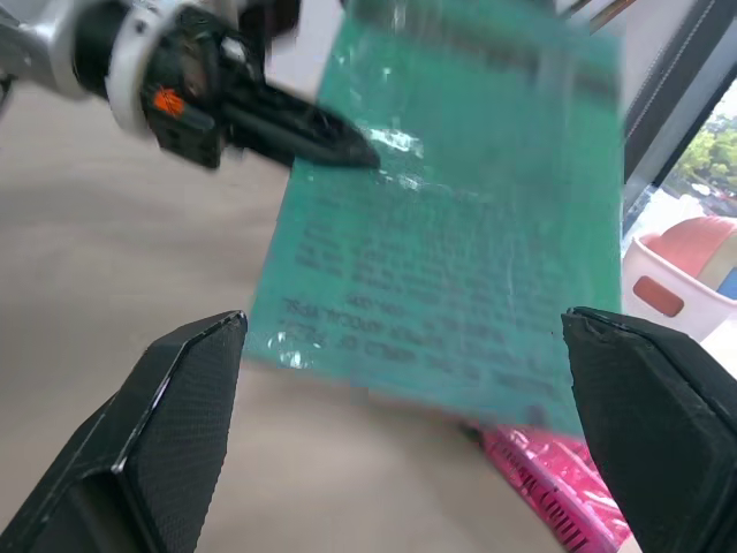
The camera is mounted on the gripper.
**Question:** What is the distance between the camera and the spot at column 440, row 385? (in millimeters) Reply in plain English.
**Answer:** Approximately 168 mm.

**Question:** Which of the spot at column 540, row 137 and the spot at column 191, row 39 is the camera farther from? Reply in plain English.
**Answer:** The spot at column 540, row 137 is further away.

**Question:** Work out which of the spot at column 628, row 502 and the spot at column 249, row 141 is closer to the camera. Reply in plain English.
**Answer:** That would be the spot at column 628, row 502.

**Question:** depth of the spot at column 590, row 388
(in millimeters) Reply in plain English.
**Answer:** Looks like 89 mm.

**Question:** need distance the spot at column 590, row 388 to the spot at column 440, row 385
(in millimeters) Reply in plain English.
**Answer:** About 82 mm, straight-line.

